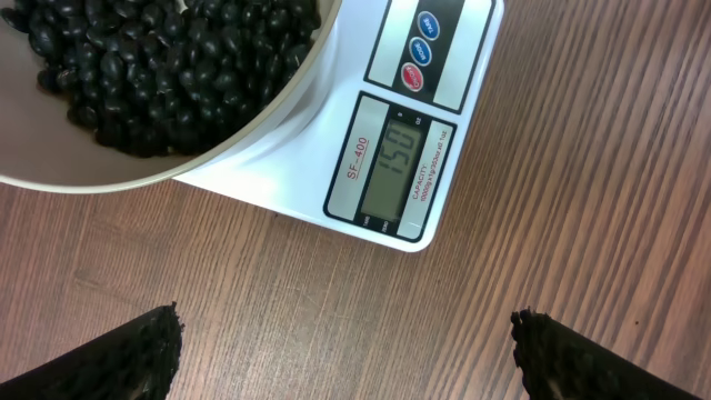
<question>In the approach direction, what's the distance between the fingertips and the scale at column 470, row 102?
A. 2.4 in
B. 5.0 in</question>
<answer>B</answer>
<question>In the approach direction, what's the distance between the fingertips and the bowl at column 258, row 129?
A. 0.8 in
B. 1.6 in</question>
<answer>B</answer>
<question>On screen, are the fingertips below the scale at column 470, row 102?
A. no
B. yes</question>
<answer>B</answer>
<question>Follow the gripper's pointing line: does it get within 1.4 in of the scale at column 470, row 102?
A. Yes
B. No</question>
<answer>B</answer>
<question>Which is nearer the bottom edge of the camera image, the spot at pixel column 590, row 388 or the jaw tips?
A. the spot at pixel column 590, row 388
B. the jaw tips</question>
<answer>A</answer>
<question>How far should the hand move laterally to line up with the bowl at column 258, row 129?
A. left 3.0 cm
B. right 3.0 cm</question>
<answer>A</answer>
